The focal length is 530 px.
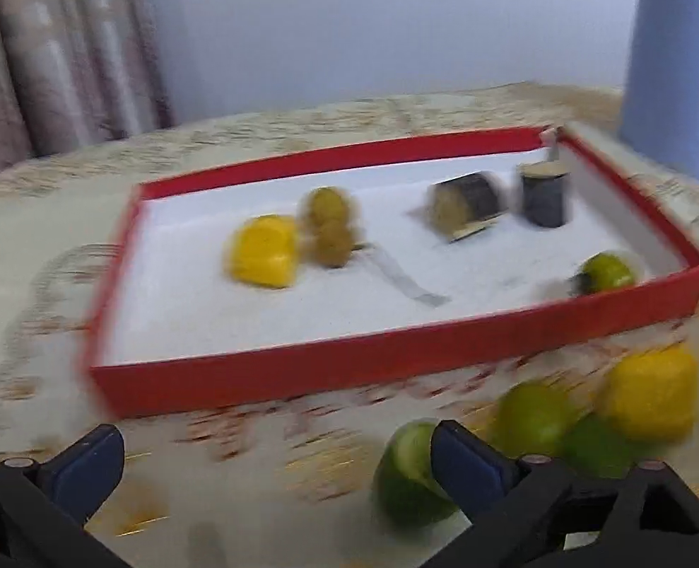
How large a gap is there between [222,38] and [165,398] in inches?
43.59

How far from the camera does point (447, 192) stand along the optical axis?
0.304 metres

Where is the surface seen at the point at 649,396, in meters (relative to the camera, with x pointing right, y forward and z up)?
(0.125, 0.190, -0.044)

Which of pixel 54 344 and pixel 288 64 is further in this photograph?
pixel 288 64

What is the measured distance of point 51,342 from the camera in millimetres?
266

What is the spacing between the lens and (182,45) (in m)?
1.129

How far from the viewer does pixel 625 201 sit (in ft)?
1.011

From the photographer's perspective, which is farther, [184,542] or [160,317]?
[160,317]

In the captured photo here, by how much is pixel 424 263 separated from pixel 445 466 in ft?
0.623

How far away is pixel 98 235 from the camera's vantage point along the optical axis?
0.357 meters

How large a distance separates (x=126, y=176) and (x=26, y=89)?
1.577 feet

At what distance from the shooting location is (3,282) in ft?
1.045

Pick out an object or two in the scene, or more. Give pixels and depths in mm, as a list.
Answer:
- red tray (396,354): 218 mm
- yellow fruit (650,396): 190 mm
- green fruit (609,272): 234 mm

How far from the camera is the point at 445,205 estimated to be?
309mm

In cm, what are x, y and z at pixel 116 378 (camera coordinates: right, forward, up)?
(-9.6, 20.1, -3.9)

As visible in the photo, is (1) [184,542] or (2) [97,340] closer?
(1) [184,542]

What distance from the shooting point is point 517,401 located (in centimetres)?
18.5

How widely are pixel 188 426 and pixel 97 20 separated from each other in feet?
3.141
